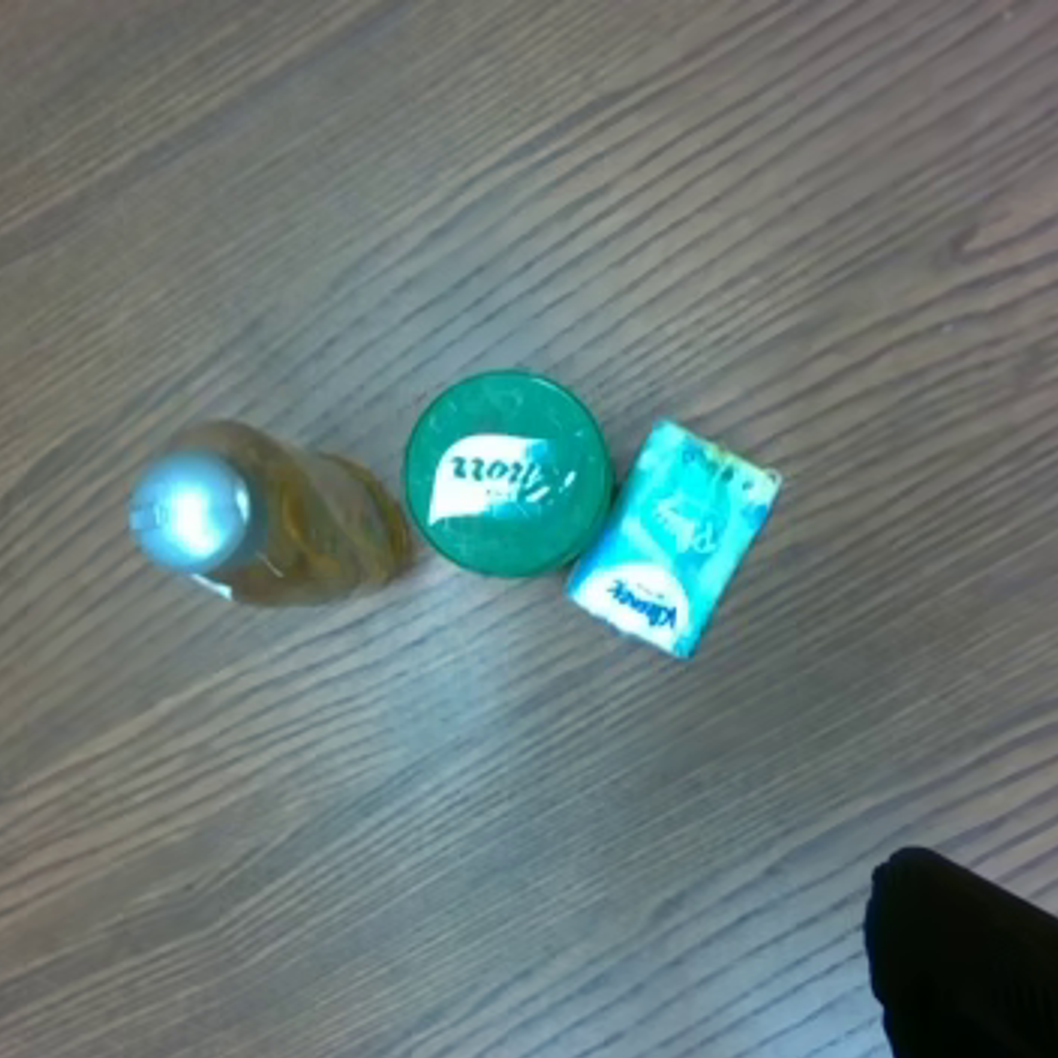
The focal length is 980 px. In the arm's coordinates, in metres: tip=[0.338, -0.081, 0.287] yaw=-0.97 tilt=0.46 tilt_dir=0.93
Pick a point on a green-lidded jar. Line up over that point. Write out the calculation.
Green-lidded jar: at (509, 464)
Going straight down, the gripper lands at: (524, 632)
Error right in the image ≈ -0.001 m
Error up in the image ≈ 0.059 m
Image right, in the arm's axes = (cos(yaw), sin(yaw)) = (cos(-0.97), sin(-0.97)) = (0.565, -0.825)
Image up, in the arm's axes = (-sin(yaw), cos(yaw)) = (0.825, 0.565)
Move = error right × image right + error up × image up = -0.001 × (0.565, -0.825) + 0.059 × (0.825, 0.565) = (0.048, 0.034) m
Target = tip + move = (0.338, -0.081) + (0.048, 0.034) = (0.386, -0.047) m
Distance to move = √(0.048² + 0.034²) = 0.059 m
Lined up before the move (within 0.02 m)? 0.059 ≥ 0.02, so no
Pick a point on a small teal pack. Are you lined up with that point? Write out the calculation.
Small teal pack: at (656, 569)
Going straight down, the gripper lands at: (524, 632)
Error right in the image ≈ 0.048 m
Error up in the image ≈ 0.026 m
Image right, in the arm's axes = (cos(yaw), sin(yaw)) = (cos(-0.97), sin(-0.97)) = (0.565, -0.825)
Image up, in the arm's axes = (-sin(yaw), cos(yaw)) = (0.825, 0.565)
Move = error right × image right + error up × image up = 0.048 × (0.565, -0.825) + 0.026 × (0.825, 0.565) = (0.049, -0.025) m
Target = tip + move = (0.338, -0.081) + (0.049, -0.025) = (0.387, -0.106) m
Distance to move = √(0.049² + (-0.025)²) = 0.055 m
Lined up (within 0.02 m)? 0.055 ≥ 0.02, so no
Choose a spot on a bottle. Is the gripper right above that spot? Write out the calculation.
Bottle: at (262, 515)
Going straight down, the gripper lands at: (524, 632)
Error right in the image ≈ -0.058 m
Error up in the image ≈ 0.041 m
Image right, in the arm's axes = (cos(yaw), sin(yaw)) = (cos(-0.97), sin(-0.97)) = (0.565, -0.825)
Image up, in the arm's axes = (-sin(yaw), cos(yaw)) = (0.825, 0.565)
Move = error right × image right + error up × image up = -0.058 × (0.565, -0.825) + 0.041 × (0.825, 0.565) = (0.001, 0.071) m
Target = tip + move = (0.338, -0.081) + (0.001, 0.071) = (0.339, -0.010) m
Distance to move = √(0.001² + 0.071²) = 0.071 m
Lined up (within 0.02 m)? 0.071 ≥ 0.02, so no
